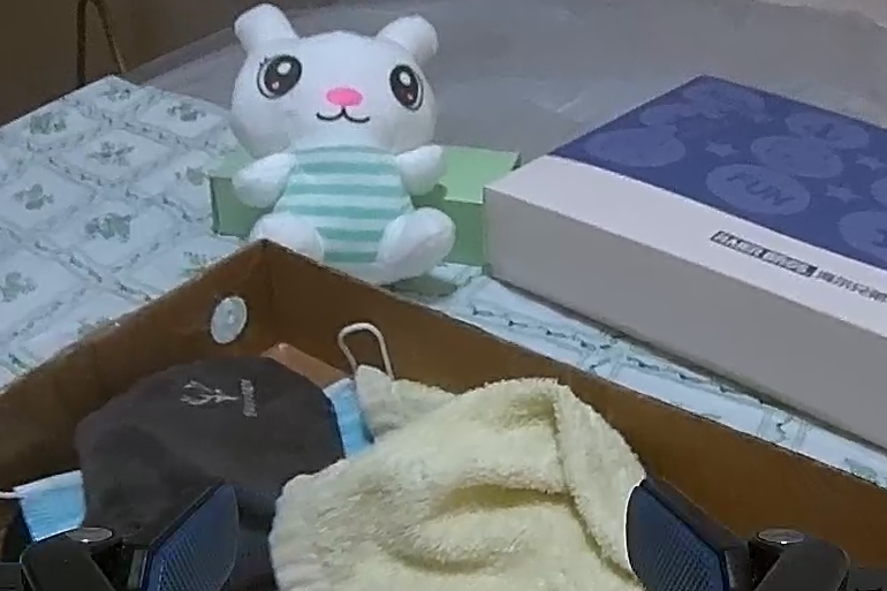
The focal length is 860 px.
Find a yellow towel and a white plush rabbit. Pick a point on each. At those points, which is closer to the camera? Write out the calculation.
Yellow towel: at (456, 580), depth ≈ 27.7 cm
White plush rabbit: at (334, 112), depth ≈ 47.2 cm
Compare the depths: 27.7 < 47.2
Closer to the camera: yellow towel
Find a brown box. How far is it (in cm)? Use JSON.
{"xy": [21, 434], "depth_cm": 33.9}
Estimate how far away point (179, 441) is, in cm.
32.6
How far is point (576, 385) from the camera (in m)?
0.33
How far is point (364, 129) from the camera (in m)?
0.48
